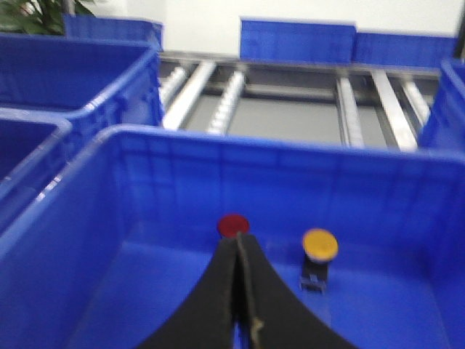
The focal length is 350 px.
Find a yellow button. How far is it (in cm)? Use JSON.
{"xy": [320, 245], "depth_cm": 38.2}
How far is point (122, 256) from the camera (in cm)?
45.8
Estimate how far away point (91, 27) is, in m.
1.577
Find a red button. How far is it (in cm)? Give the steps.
Position in the image: (233, 225)
Edges: (217, 230), (247, 219)
Size in the image = √((247 − 217)² + (230 − 219)²) = 32 px
True size ≈ 3.7 cm
Depth = focal length × true size / size in the image = 350 × 3.7 / 32 = 40.5 cm
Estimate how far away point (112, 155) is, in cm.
42.0
